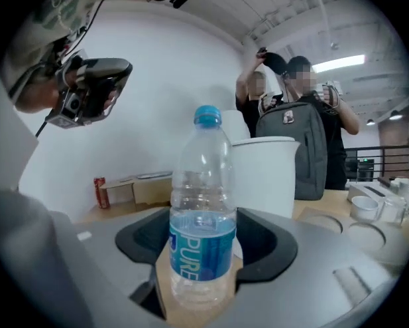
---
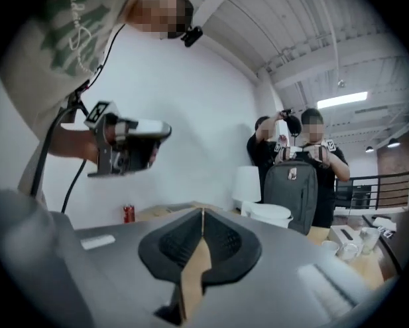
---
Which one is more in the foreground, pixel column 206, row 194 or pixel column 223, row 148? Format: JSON {"estimate": "pixel column 206, row 194"}
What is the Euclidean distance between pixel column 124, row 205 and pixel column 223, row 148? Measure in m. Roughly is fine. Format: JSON {"estimate_m": 0.82}
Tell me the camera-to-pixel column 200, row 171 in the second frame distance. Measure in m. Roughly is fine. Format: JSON {"estimate_m": 0.72}
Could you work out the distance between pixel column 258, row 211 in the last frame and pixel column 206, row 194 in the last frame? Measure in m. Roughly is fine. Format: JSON {"estimate_m": 0.49}
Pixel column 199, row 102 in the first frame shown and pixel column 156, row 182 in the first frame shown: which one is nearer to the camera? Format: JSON {"estimate": "pixel column 156, row 182 in the first frame shown"}
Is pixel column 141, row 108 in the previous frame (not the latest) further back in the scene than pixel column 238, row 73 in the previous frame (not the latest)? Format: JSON {"estimate": false}
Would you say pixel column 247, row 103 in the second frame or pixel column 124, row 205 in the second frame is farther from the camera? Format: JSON {"estimate": "pixel column 247, row 103 in the second frame"}
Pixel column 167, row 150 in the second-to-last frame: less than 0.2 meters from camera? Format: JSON {"estimate": false}
